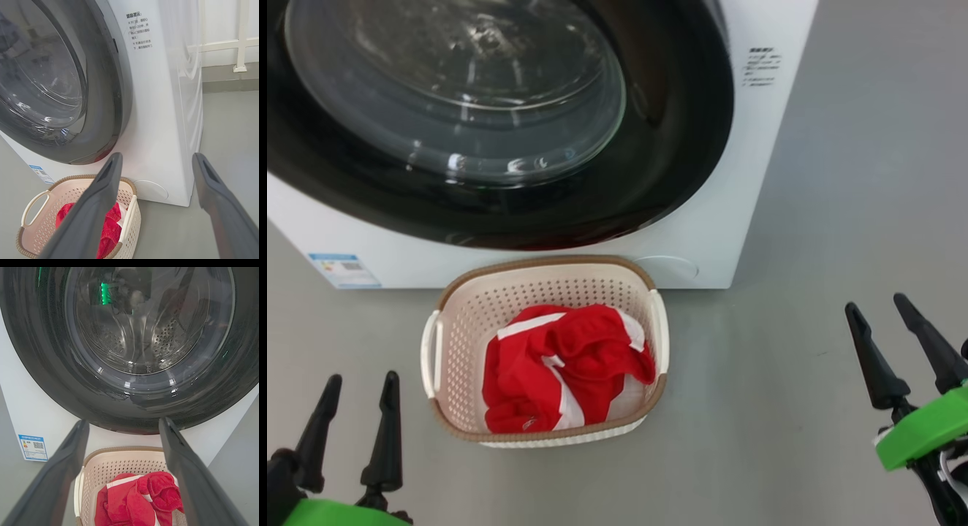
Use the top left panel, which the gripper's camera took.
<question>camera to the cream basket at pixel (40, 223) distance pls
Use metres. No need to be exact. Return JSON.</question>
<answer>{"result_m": 0.48}</answer>
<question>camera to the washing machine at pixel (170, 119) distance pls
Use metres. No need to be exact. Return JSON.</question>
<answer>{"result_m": 0.30}</answer>
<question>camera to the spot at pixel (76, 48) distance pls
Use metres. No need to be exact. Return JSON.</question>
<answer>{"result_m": 0.26}</answer>
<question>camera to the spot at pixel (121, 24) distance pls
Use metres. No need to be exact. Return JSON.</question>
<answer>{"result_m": 0.24}</answer>
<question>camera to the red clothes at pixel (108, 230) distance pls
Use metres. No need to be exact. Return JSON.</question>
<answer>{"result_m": 0.39}</answer>
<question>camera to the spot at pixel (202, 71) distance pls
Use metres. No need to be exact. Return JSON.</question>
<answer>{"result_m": 0.94}</answer>
